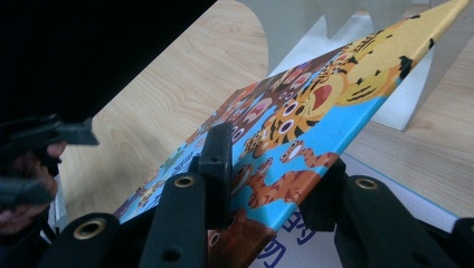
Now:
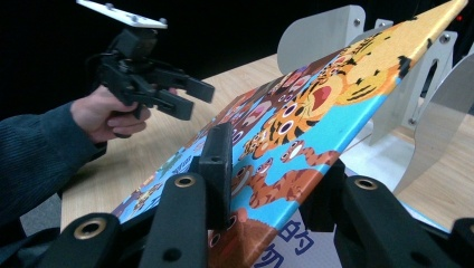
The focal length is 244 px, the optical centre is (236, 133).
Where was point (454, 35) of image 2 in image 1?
out of view
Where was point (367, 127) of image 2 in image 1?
[368, 25]
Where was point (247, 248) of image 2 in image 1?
on the gripper
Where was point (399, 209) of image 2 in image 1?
on the gripper
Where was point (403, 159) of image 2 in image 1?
hidden
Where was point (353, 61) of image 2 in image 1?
on the gripper
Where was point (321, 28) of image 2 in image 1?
out of view
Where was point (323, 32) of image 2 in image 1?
out of view
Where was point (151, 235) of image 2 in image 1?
on the gripper
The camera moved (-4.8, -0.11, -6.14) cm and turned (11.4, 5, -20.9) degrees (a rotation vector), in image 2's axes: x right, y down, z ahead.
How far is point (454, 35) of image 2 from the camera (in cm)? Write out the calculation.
Match in image 1: out of view, so can't triangulate
Estimated depth: about 25.8 cm
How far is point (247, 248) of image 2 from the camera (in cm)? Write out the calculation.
Match in image 1: it moves with the camera, so can't triangulate
Estimated depth: about 6.5 cm
